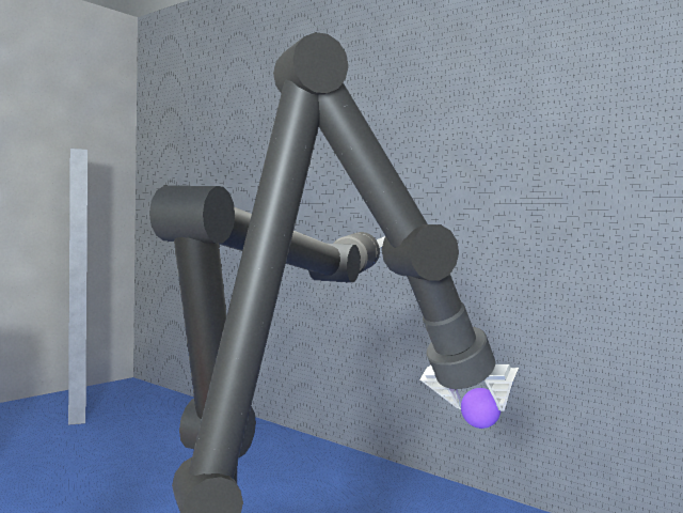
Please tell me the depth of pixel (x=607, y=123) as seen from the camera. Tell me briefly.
Pixel (x=607, y=123) appears at a camera distance of 231 cm.

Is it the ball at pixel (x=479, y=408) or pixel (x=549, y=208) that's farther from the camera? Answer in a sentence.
Checking the ball at pixel (x=479, y=408) against pixel (x=549, y=208), the farther from the camera turns out to be pixel (x=549, y=208).

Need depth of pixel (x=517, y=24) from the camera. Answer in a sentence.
In this image, the depth of pixel (x=517, y=24) is roughly 253 cm.

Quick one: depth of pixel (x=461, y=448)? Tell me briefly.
The range from the camera to pixel (x=461, y=448) is 273 cm.

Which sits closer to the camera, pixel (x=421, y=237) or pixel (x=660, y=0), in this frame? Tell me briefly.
Depth-wise, of pixel (x=421, y=237) and pixel (x=660, y=0), the nearer is pixel (x=421, y=237).

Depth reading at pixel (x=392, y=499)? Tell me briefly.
The scene depth at pixel (x=392, y=499) is 256 cm.

